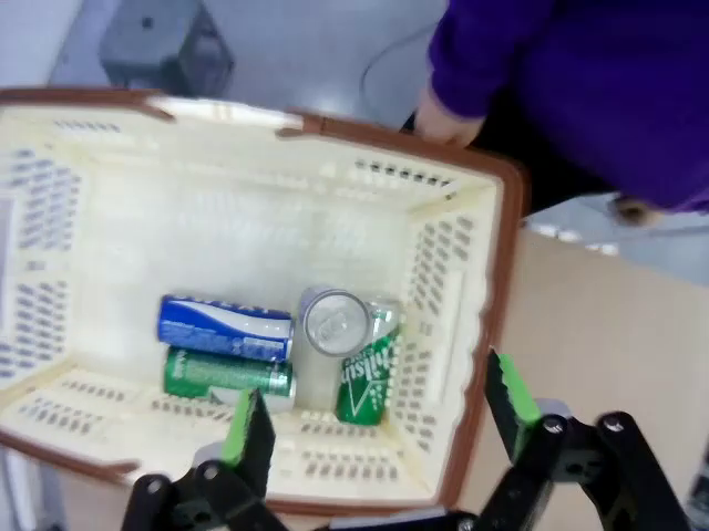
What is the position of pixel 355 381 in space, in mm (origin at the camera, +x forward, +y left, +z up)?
(388, 0, -108)

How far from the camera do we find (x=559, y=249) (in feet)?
1.550

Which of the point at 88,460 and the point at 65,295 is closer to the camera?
the point at 88,460

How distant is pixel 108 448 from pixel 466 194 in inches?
12.93

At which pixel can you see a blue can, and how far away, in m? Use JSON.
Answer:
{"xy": [223, 323], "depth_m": 0.359}

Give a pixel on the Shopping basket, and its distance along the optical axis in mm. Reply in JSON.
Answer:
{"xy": [504, 278], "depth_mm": 240}

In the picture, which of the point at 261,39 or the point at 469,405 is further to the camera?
the point at 261,39

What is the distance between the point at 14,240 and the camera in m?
0.246

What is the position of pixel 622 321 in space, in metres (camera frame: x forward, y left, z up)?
(0.497, -0.393, -0.072)

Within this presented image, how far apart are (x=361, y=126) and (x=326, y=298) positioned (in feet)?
0.632

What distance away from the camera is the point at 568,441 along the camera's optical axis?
86mm

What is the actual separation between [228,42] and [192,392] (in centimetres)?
126.6

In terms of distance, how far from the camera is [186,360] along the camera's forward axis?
361mm

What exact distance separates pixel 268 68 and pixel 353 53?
30.3cm

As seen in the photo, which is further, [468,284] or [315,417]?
[315,417]

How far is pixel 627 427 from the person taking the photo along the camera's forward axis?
0.266ft

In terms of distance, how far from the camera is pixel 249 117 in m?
0.216

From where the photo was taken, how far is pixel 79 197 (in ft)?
1.164

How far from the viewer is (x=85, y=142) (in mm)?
308
